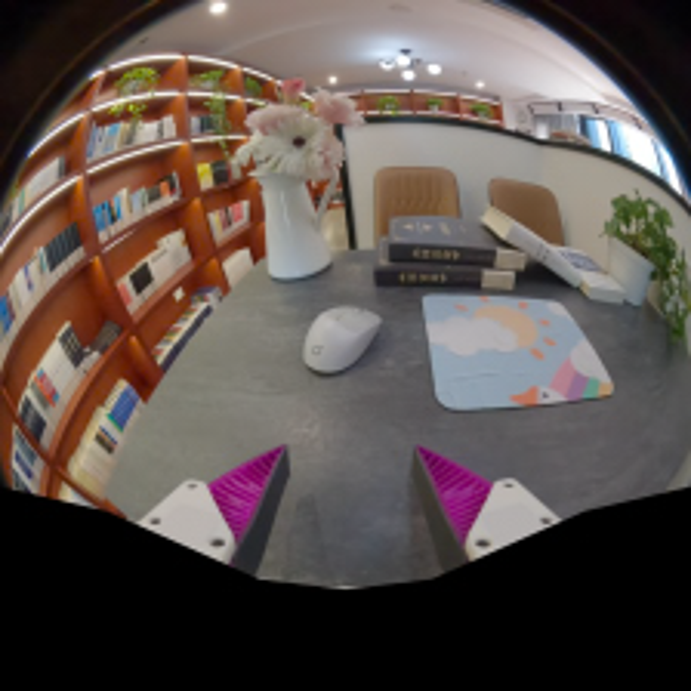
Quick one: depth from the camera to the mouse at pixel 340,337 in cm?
28.7 cm.
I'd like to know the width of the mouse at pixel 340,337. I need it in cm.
6.1 cm.
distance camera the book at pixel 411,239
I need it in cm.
40.1 cm.
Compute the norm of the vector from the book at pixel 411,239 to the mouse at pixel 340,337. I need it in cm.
22.6 cm.
